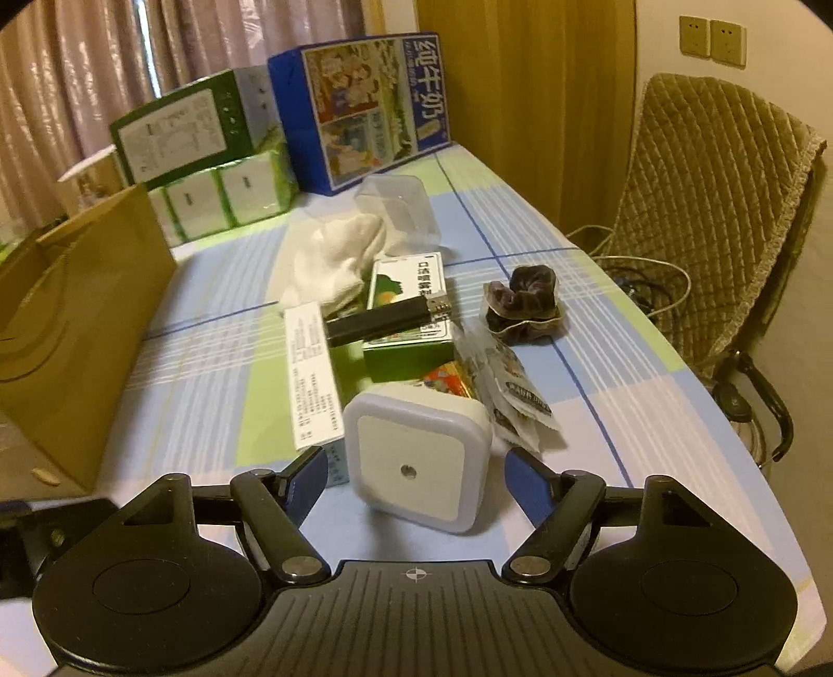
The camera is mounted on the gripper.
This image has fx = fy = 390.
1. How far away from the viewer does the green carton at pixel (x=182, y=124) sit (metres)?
0.378 metres
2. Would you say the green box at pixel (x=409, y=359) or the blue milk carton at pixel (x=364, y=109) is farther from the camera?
the blue milk carton
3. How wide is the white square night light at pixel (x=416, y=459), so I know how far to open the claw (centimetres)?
6.7 centimetres
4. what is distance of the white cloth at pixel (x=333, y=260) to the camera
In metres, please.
0.304 metres
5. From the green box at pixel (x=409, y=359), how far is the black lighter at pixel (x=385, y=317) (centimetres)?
3.0 centimetres
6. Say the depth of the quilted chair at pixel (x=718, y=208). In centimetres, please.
49.2 centimetres
